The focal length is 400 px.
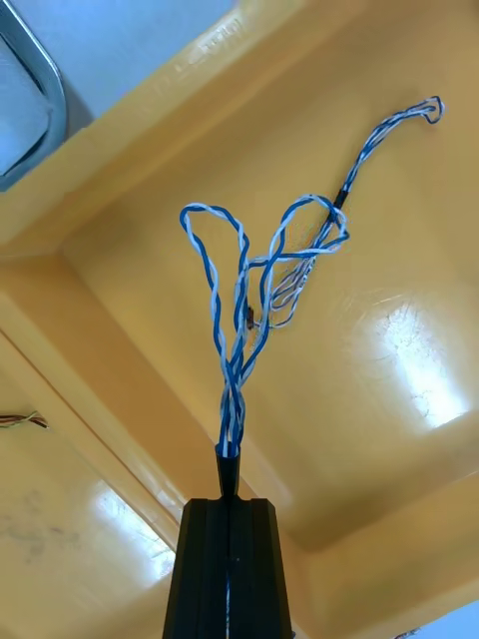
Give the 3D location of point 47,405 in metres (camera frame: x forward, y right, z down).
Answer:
(0.203, -0.095, 0.045)

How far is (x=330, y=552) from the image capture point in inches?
12.16

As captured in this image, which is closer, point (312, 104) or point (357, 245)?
point (312, 104)

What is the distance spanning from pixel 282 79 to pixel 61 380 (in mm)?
197

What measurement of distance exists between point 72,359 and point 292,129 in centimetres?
17.2

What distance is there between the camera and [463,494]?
0.935 ft

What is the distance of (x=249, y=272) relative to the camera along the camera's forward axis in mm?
245

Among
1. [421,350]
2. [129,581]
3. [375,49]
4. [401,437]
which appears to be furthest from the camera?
[129,581]

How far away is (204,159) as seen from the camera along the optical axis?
225 millimetres

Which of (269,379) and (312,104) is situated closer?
(312,104)

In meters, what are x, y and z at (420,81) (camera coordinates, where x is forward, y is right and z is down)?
(0.211, 0.103, -0.129)

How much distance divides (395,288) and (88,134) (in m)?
0.19

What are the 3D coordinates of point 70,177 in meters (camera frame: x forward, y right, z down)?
(0.166, -0.068, -0.060)

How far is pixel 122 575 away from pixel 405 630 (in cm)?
21.6

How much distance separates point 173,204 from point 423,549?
287 mm

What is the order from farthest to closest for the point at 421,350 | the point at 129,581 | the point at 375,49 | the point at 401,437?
the point at 129,581 → the point at 401,437 → the point at 421,350 → the point at 375,49

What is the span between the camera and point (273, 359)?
26.3 cm

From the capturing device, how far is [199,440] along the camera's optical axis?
0.879 feet

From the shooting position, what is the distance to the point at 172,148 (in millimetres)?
220

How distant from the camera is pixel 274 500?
0.30 metres

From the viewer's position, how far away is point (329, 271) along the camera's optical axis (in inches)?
9.61

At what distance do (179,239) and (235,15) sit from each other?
0.12 m
